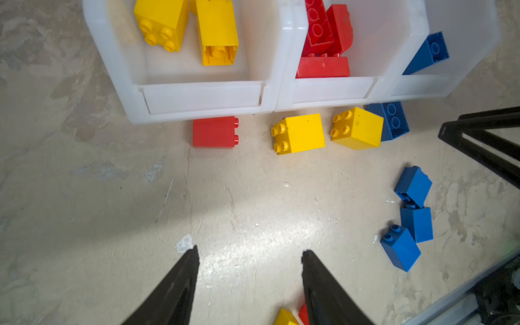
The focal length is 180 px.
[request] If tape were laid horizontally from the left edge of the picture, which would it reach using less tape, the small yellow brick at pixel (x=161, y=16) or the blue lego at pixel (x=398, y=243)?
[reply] the small yellow brick
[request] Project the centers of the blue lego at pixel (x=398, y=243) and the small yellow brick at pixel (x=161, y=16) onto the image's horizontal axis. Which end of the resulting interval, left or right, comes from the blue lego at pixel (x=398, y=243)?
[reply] right
